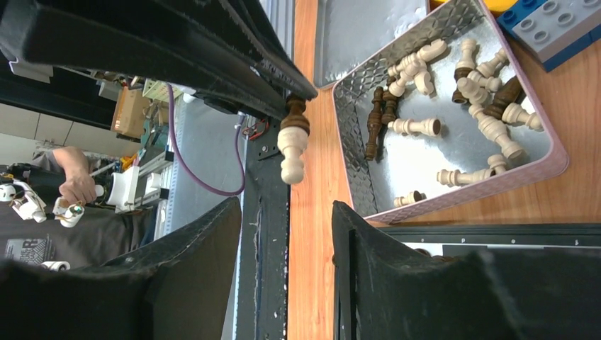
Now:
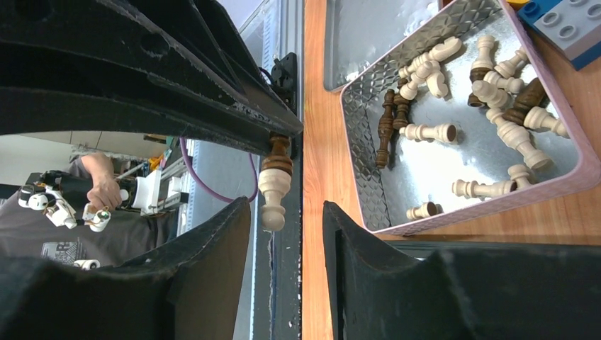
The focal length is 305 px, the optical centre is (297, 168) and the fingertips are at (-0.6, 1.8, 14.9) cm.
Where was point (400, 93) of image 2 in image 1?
[388, 90]
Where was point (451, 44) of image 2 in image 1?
[437, 45]
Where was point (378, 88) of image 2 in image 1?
[367, 86]
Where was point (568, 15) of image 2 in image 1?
[541, 22]
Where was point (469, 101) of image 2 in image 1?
[453, 98]
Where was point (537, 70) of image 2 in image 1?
[515, 68]
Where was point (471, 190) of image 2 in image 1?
[454, 179]
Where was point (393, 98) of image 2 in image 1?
[382, 95]
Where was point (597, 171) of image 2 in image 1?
[564, 159]
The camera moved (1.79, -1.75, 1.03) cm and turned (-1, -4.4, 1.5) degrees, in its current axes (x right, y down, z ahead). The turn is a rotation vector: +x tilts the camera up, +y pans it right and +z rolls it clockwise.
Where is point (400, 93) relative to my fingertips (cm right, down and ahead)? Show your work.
Match in image 1: (388, 90)
Lens distortion: small, but the shift is too small to rely on once the turn is undone
Estimated depth ≈ 32.2 cm
Right of the camera = (x − centre x) × depth / focal length = (400 − 297) × 32.2 / 305 = 10.9 cm
Down from the camera = (y − centre y) × depth / focal length = (93 − 168) × 32.2 / 305 = -7.9 cm
From the fingertips = (right, down, depth) − fingertips = (10.9, -7.9, 32.2) − (-0.6, 1.8, 14.9) = (11.5, -9.7, 17.3) cm
Would the fingertips close on that exact spot? no
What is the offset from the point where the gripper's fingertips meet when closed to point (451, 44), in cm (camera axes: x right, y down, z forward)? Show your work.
Match in image 1: (437, 45)
Lens distortion: small
With the camera's turn undone = (437, 45) rotated by (1, 4.4, -1.5) degrees = (464, 30)
Disparity in y = 30 − 44 = -14 px
Pixels from centre = 30 − 168 = -138 px
Depth = (focal length × move down − pixels from centre × move ahead) / disparity = (305 × (-1.75) − (-138) × 1.03) / (-14) = (-533.75 − (-142.14)) / (-14) = -391.61 / (-14) = 28.0 cm
Right of the camera ≈ 14.3 cm
Down from the camera ≈ -11.5 cm
From the fingertips = (right, down, depth) − fingertips = (14.3, -11.5, 28.0) − (-0.6, 1.8, 14.9) = (14.9, -13.3, 13.1) cm
Would the fingertips close on that exact spot? no
